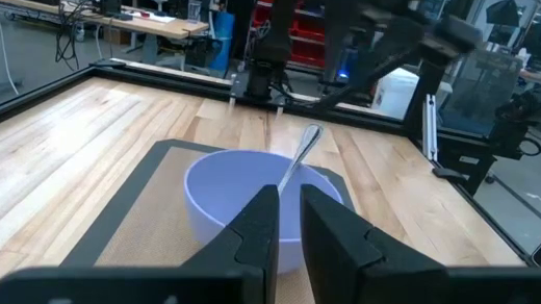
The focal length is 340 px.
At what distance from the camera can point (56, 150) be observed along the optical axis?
0.435 meters

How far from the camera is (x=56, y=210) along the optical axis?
0.337m

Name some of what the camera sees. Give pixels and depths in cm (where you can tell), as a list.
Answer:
- pale lilac bowl [237,198]: 37.4 cm
- metal fork [299,156]

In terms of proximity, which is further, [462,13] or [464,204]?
[462,13]

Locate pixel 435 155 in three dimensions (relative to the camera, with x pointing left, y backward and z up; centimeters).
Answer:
(-33.2, -68.8, -0.7)

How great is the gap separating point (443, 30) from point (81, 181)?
40.8 centimetres

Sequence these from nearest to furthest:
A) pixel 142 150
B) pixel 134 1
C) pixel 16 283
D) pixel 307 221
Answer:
1. pixel 16 283
2. pixel 307 221
3. pixel 142 150
4. pixel 134 1

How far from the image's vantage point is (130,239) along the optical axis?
0.324 meters

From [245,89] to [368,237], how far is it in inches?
28.11

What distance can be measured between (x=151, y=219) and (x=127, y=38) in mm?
3571

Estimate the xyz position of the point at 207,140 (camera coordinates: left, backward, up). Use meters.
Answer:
(0.105, -0.560, 0.020)

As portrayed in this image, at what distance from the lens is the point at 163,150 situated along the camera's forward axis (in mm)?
495

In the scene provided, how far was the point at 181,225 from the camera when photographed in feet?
1.177

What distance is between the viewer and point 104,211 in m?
0.351

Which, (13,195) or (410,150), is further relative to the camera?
(410,150)

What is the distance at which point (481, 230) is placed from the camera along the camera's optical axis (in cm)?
48.1

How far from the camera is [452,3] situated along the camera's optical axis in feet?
2.240

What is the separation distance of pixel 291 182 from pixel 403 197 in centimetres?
23.5
